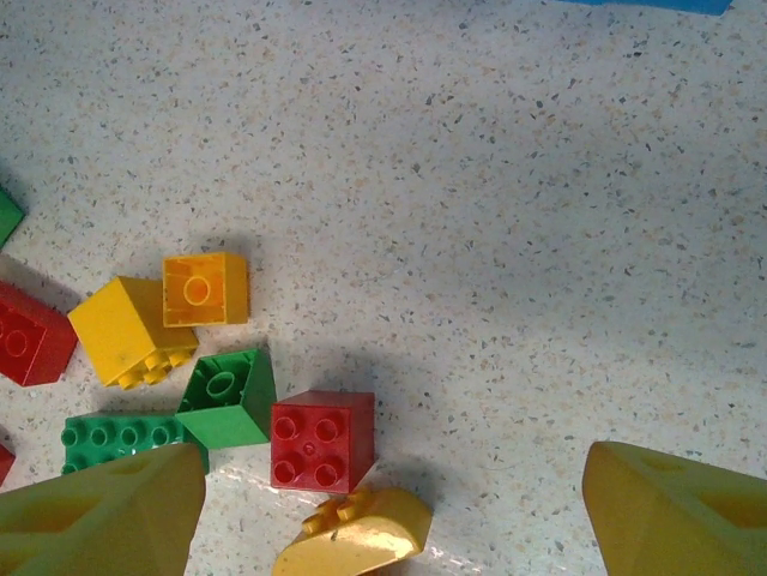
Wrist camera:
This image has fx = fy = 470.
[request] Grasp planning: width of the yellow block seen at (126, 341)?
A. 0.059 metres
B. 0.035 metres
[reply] B
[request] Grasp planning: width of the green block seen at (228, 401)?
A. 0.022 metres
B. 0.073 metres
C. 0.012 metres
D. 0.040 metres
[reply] D
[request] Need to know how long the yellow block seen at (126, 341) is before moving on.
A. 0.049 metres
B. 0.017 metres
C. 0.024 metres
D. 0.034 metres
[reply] A
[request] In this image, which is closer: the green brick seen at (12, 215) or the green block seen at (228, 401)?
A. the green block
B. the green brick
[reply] A
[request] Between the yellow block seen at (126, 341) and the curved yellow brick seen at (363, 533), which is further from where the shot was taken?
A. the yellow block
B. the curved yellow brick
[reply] A
